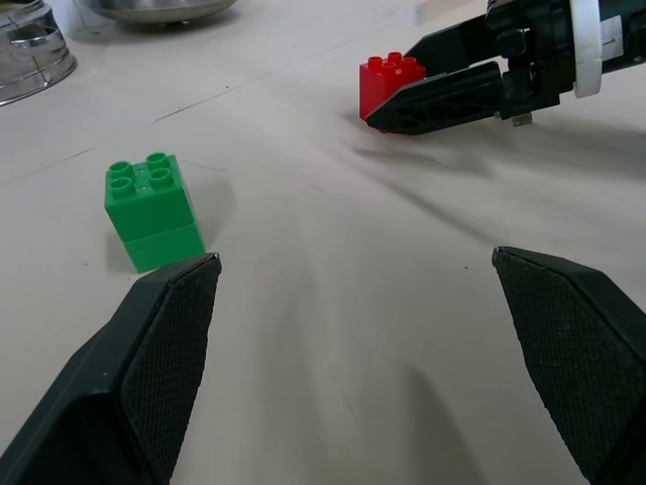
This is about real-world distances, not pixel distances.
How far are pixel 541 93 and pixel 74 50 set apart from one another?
0.47m

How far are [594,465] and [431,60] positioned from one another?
0.24 m

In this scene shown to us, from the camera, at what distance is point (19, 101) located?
33.9cm

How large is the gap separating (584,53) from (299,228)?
15.3cm

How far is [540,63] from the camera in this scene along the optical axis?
7.37 inches

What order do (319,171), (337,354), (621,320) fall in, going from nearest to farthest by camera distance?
(621,320) → (337,354) → (319,171)

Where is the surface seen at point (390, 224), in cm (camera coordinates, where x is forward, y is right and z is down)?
(19.9, 3.3, -0.9)

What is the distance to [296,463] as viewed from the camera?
0.386ft

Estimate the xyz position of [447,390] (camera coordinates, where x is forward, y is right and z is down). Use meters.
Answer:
(0.132, 0.041, 0.049)

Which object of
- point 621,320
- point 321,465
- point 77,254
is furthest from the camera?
point 77,254

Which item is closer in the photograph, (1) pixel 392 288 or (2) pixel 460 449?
(2) pixel 460 449

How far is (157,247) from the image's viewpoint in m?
0.18

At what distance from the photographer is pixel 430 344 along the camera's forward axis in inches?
5.76

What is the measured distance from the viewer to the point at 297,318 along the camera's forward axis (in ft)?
0.52

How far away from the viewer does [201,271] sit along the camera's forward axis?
8.9 centimetres

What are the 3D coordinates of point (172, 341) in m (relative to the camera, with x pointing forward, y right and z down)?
(0.071, -0.027, 0.017)

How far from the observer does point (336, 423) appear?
12.7 cm

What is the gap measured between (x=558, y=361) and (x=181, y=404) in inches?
2.83

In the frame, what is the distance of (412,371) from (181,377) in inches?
3.50

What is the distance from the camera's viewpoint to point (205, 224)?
20.8 cm

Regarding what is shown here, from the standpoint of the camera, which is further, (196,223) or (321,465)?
(196,223)

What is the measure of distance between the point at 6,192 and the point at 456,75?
0.27m

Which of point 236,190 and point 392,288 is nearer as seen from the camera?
point 392,288
